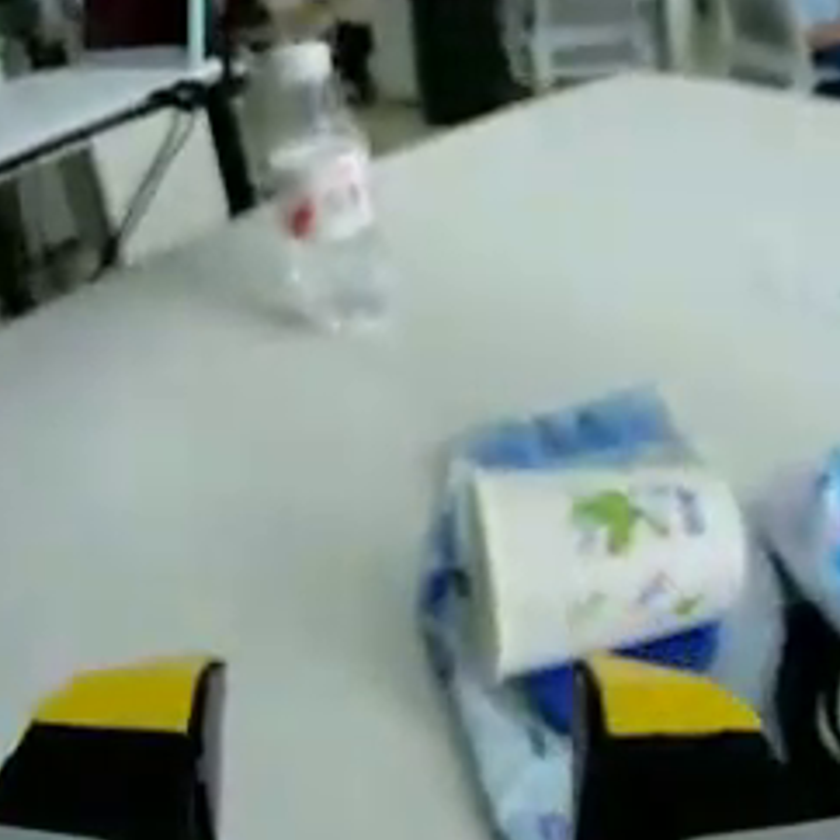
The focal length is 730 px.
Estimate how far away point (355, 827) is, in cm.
19.2
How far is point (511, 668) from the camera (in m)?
0.195
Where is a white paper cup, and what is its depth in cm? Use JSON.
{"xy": [584, 557], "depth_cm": 19.5}
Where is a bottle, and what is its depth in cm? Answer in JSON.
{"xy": [317, 147], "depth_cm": 41.1}
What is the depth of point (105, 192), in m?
1.877
